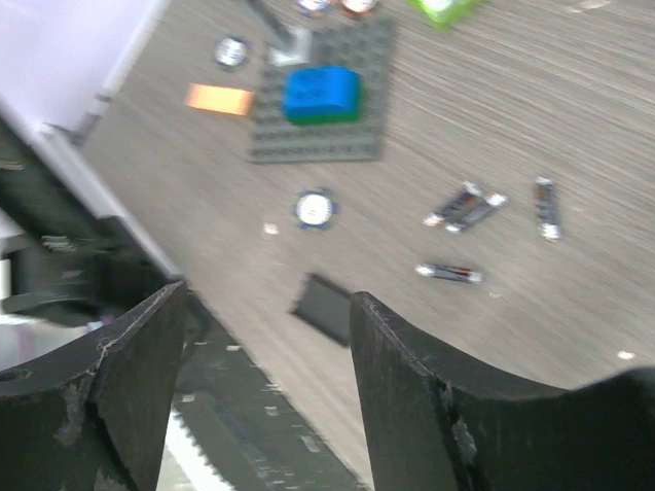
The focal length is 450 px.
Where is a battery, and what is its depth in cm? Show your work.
Pixel: (459, 205)
Edges: (434, 226), (476, 186)
Size in pixels = sqrt((476 - 434)**2 + (226 - 186)**2) = 58 px
True size ~ 4.1 cm
Depth = focal length * true size / size in pixels = 450 * 4.1 / 58 = 31.8 cm
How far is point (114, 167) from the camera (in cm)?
54.4
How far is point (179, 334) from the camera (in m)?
0.140
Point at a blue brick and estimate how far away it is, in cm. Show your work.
Pixel: (322, 88)
Edges: (283, 93), (358, 90)
Size in pixels = sqrt((358 - 283)**2 + (93 - 90)**2) = 75 px
True size ~ 6.2 cm
Depth = focal length * true size / size in pixels = 450 * 6.2 / 75 = 37.2 cm
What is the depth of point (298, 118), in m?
0.385
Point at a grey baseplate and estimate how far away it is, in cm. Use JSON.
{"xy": [355, 46], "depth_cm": 38.8}
